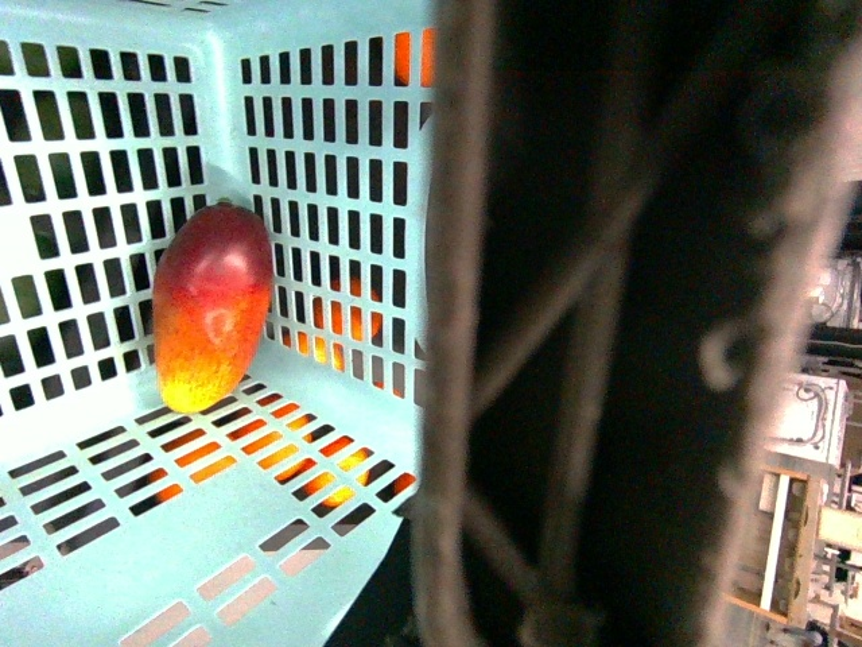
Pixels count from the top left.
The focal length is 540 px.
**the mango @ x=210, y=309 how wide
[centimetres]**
5.9 cm

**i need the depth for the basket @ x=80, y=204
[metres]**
0.253 m

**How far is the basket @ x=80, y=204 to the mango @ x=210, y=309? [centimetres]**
7.6 cm

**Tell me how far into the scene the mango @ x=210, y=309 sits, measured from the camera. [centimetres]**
27.8 cm

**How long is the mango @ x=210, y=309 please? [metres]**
0.109 m

